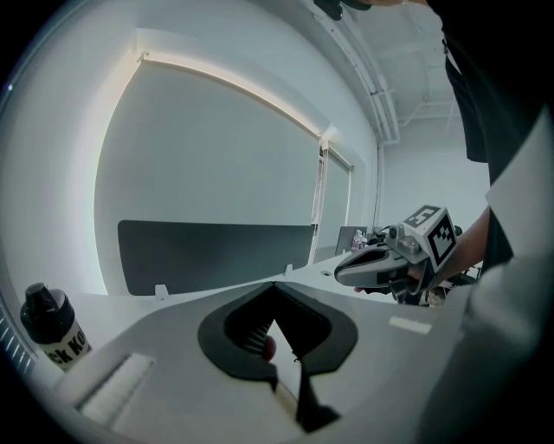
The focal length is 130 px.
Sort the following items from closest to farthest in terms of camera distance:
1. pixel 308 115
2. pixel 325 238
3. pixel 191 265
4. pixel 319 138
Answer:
1. pixel 191 265
2. pixel 308 115
3. pixel 319 138
4. pixel 325 238

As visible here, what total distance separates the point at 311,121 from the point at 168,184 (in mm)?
1017

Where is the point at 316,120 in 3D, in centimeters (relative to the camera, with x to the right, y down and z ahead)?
(31.3, -74.7, 82.4)

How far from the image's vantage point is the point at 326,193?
4.045 ft

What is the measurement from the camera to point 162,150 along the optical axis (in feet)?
1.264

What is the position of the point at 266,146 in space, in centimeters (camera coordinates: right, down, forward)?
(-5.0, -41.6, 68.7)

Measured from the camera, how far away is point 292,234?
0.614 meters

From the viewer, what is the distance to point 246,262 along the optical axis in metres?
0.483

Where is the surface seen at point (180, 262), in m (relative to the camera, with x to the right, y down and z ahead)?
(-0.287, 0.129, 0.338)

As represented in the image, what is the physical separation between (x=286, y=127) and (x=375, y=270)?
90.9cm

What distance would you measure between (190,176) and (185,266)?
36.1 cm

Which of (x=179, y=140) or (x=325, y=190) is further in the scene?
(x=325, y=190)

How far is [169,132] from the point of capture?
0.384 meters

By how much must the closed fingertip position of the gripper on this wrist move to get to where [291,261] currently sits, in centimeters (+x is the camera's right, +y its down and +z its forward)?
(7.5, 15.7, 53.3)

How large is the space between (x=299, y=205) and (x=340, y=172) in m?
0.874

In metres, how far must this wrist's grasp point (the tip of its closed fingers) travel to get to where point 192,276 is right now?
0.396

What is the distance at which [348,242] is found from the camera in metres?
1.056

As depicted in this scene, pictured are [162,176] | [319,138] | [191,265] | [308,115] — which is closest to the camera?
[191,265]

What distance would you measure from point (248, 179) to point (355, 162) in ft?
4.885

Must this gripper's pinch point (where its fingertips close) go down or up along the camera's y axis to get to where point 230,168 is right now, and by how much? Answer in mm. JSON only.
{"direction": "up", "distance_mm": 299}

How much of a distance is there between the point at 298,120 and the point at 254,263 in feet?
3.231

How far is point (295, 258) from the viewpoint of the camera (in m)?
0.661

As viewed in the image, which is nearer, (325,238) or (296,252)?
(296,252)

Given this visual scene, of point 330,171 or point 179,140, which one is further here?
point 330,171

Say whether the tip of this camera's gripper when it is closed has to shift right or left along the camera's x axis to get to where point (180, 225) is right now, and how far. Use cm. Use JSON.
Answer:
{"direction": "left", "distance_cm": 27.9}

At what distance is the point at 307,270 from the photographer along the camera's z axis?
2.282ft

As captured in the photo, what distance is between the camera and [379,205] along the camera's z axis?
2.240 metres
